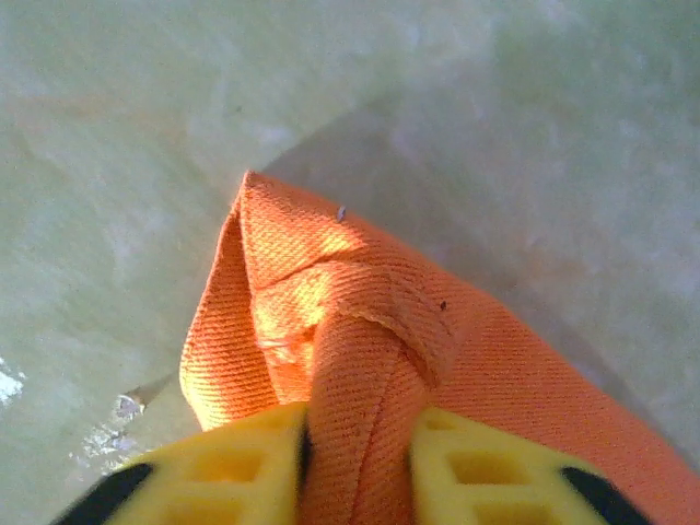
Depth of the surface at (x=222, y=467) from the viewer (inches)? Roughly is fine.
roughly 3 in

For this image, determine the depth of the surface at (x=28, y=491). In inches, please. Roughly is fine.
roughly 4 in

The surface at (x=644, y=202) closer than the surface at (x=345, y=138)? (Y/N)
N

Estimate how far from the lens the surface at (x=198, y=370) is. In inches, please. Roughly is fine.
roughly 4 in

Can you measure the surface at (x=28, y=491) to the surface at (x=345, y=138) (inches)? Roughly is fine.
roughly 4 in

